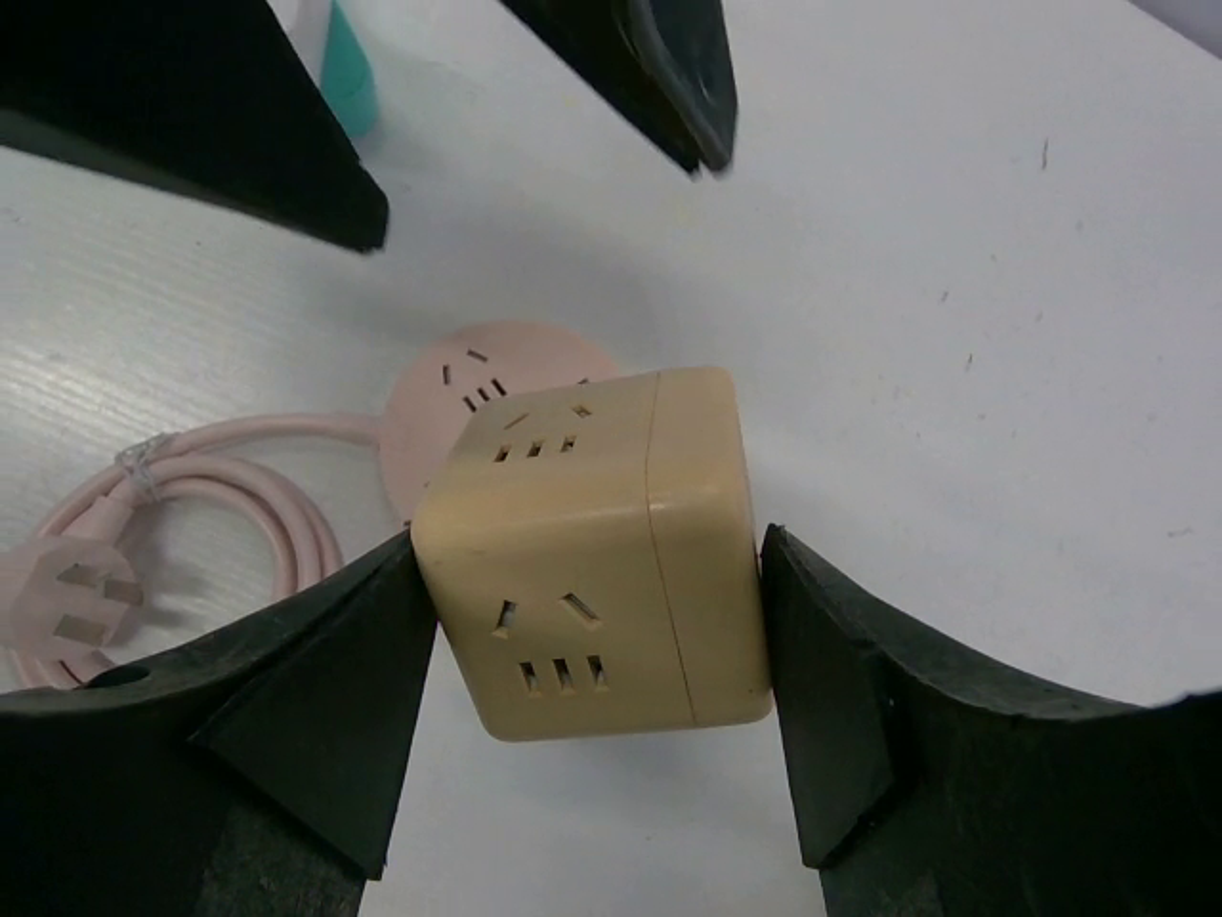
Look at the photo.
width of the cream cube plug adapter - 0.06 m
